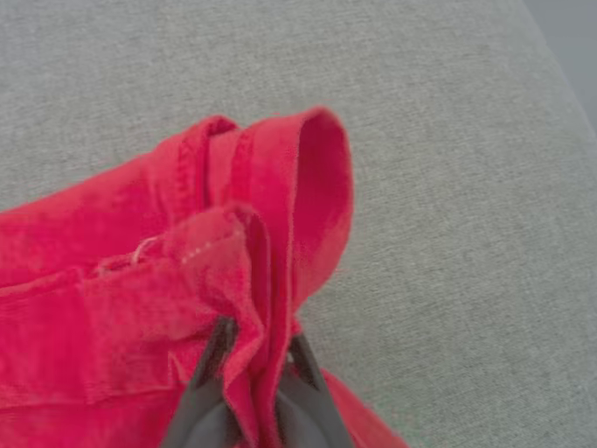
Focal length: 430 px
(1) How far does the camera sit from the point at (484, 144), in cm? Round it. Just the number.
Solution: 22
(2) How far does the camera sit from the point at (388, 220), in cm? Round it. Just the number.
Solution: 21
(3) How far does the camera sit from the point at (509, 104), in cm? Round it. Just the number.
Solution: 23
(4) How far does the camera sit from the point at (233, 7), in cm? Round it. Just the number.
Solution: 23
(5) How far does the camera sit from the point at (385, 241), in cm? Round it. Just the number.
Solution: 20
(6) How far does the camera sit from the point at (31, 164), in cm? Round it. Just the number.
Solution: 18
